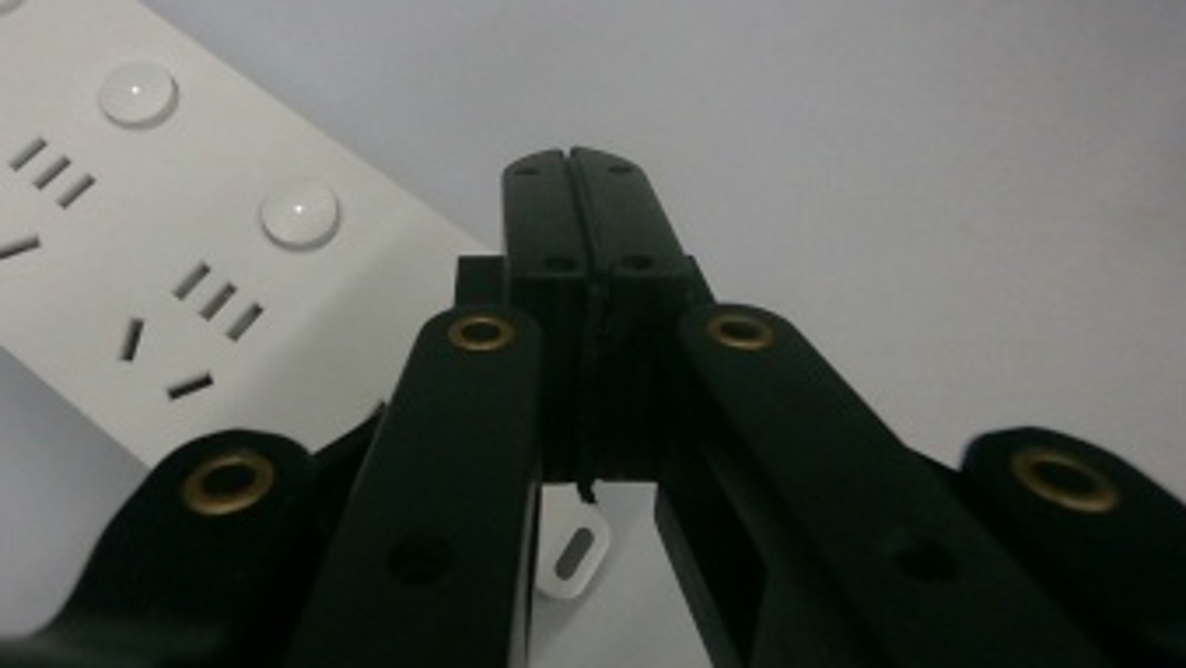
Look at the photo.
Which direction, left or right, would you tug the round white button near [138, 92] to get it nearer the middle of the image?
Answer:
right
If you read the image row by row starting at the top edge, which of the round white button near [138, 92] or the power strip comes up first?
Answer:
the round white button
Should a centred tool travel towards or away from the left side of the frame to grab the power strip?
Answer:
towards
